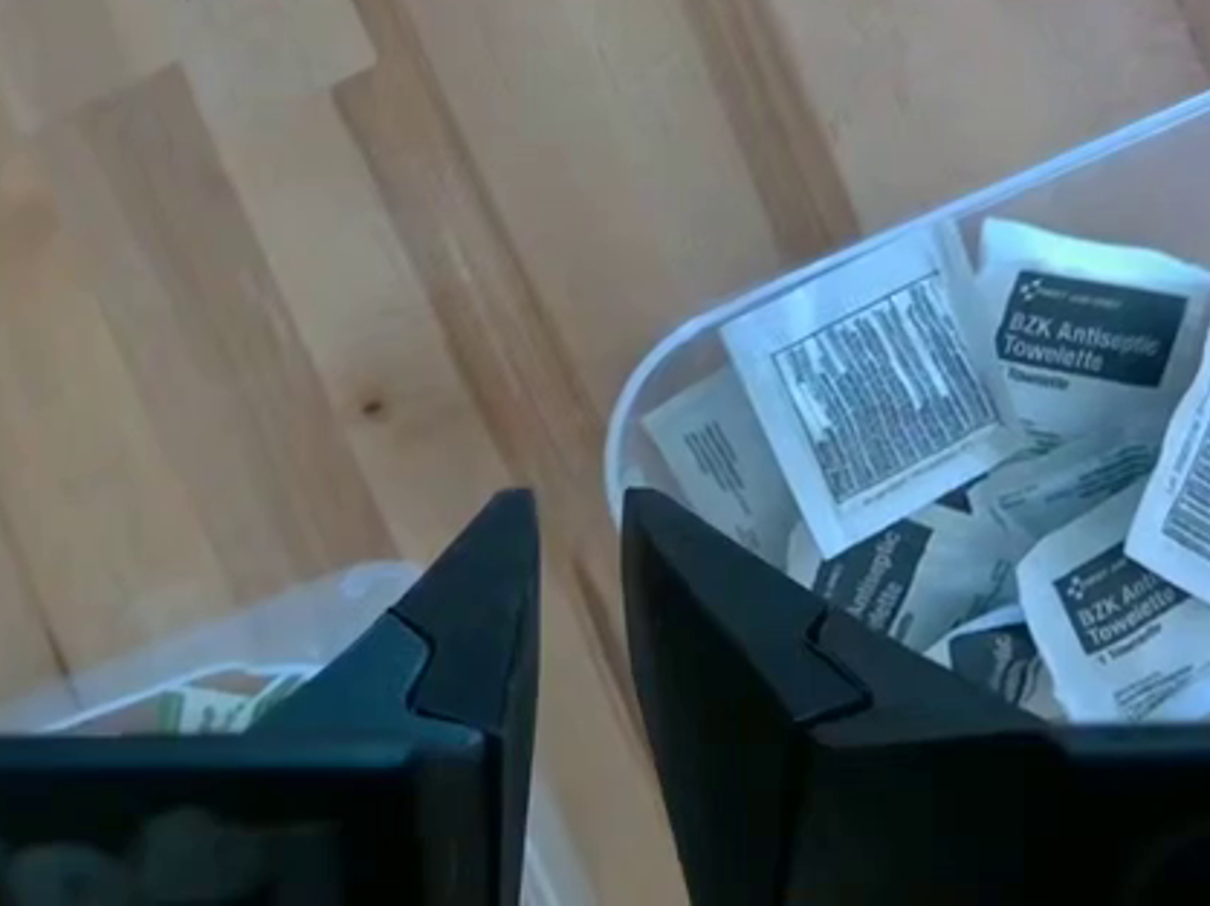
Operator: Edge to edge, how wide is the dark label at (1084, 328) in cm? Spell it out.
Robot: two centimetres
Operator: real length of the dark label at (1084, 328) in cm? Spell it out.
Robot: four centimetres
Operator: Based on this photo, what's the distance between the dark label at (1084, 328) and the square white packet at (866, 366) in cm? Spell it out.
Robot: five centimetres
